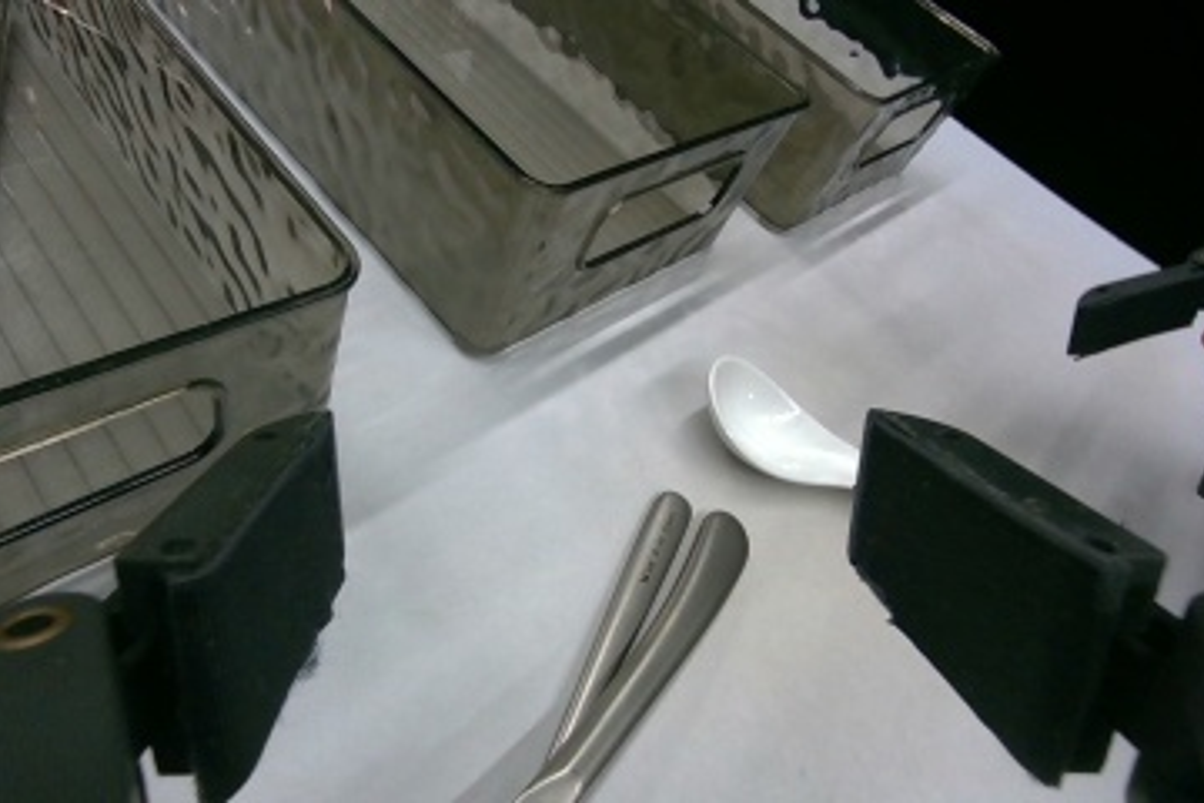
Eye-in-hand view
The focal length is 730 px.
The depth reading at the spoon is 27 cm.
